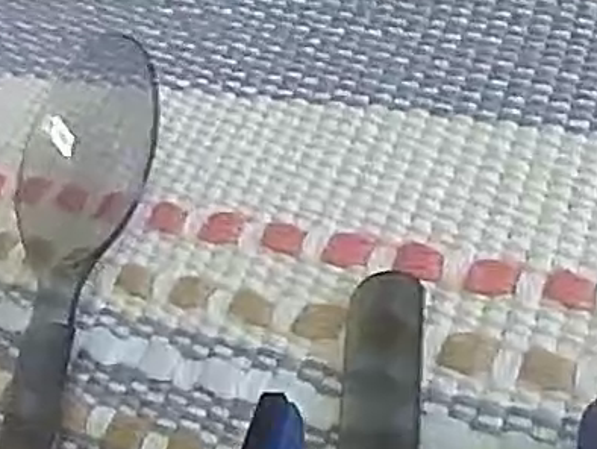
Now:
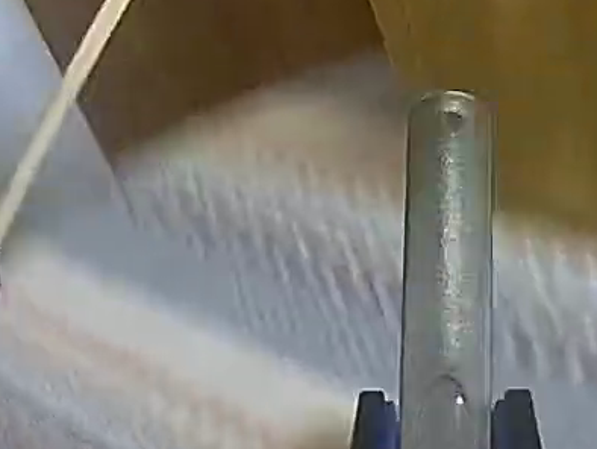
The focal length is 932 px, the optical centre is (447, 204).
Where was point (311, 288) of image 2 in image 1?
out of view
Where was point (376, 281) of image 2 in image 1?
out of view
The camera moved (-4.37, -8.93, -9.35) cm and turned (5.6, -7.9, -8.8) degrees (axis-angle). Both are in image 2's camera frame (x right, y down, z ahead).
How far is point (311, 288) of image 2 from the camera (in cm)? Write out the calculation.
Match in image 1: out of view, so can't triangulate
Depth by eye ≈ 35.8 cm
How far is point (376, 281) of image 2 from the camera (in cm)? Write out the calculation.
Match in image 1: out of view, so can't triangulate
Depth by eye ≈ 35.4 cm
